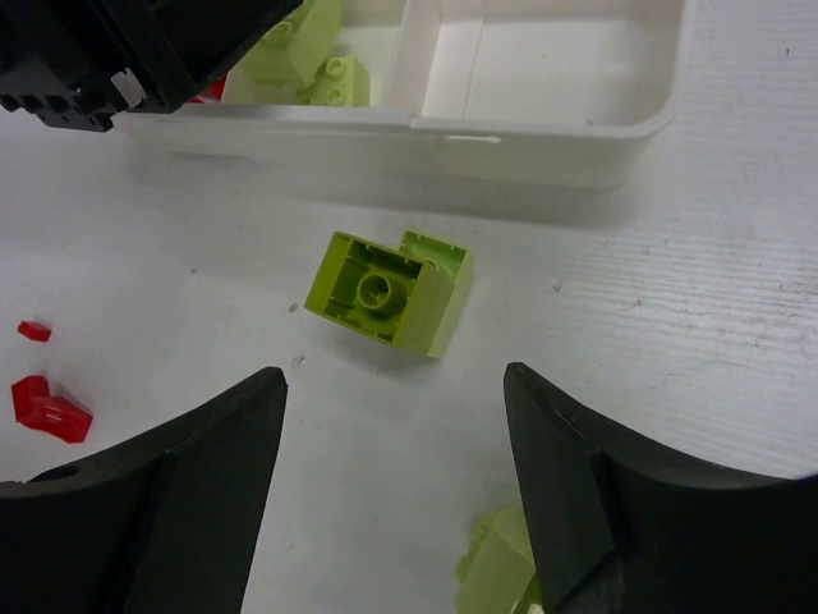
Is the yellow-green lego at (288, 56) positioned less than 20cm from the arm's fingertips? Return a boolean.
true
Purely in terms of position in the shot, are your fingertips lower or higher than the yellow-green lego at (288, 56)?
lower
